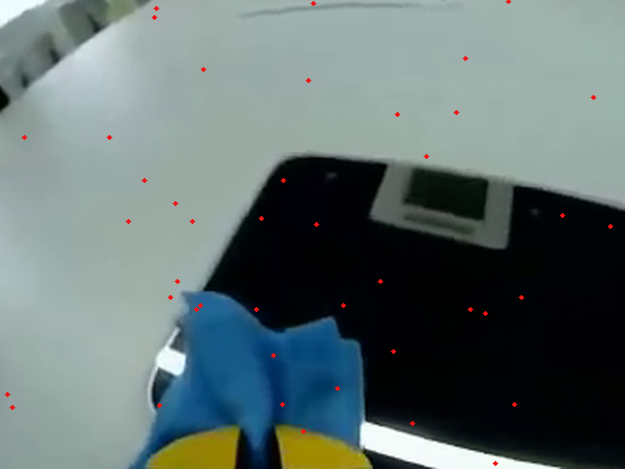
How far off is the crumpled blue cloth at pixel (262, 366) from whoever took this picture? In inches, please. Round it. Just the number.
5
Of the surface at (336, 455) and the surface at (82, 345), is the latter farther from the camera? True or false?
True
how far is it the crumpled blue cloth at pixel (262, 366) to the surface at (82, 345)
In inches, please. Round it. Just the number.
5
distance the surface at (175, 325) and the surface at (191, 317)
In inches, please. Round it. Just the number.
2
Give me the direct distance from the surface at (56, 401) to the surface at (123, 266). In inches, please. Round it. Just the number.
3
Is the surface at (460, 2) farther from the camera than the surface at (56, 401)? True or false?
True
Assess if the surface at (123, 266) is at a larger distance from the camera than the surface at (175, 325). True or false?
True
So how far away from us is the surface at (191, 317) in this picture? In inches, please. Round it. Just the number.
5
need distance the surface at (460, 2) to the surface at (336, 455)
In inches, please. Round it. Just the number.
19
